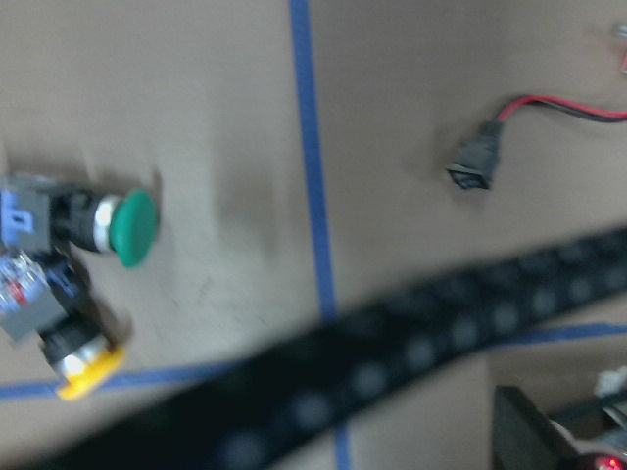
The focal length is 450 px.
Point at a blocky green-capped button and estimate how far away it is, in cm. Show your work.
Location: (133, 224)
Edges: (133, 190), (133, 266)
Span in pixels = 266 - 190 = 76 px
Real span ~ 3.7 cm
Distance = focal length * real span / span in pixels = 450 * 3.7 / 76 = 21.9 cm
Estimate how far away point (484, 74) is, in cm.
24.7
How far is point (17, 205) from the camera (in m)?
0.211
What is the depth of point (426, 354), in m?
0.283
